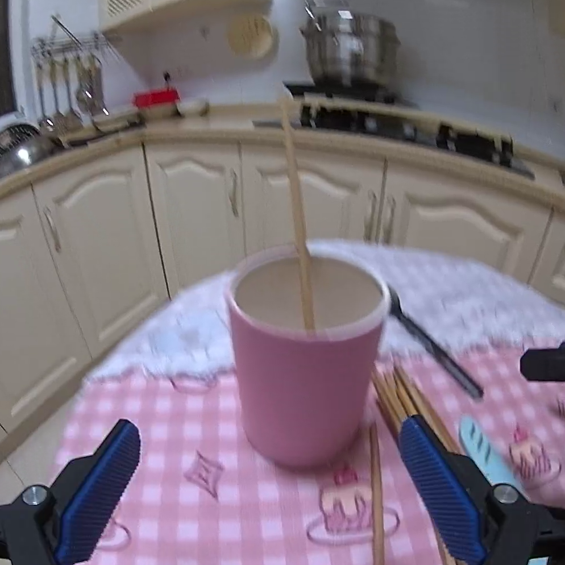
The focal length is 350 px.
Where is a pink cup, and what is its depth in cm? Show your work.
Location: (301, 383)
Endpoints: (231, 338), (371, 372)
Size in the image = sqrt((371 - 231)^2 + (372 - 338)^2) = 144 px
True size: about 7.1 cm
Distance from the camera = focal length * true size / size in the image = 350 * 7.1 / 144 = 17.3 cm
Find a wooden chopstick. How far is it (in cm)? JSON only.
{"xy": [377, 491], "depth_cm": 19.1}
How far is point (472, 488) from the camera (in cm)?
7.1
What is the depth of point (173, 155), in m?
1.01
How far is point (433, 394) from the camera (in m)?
0.25
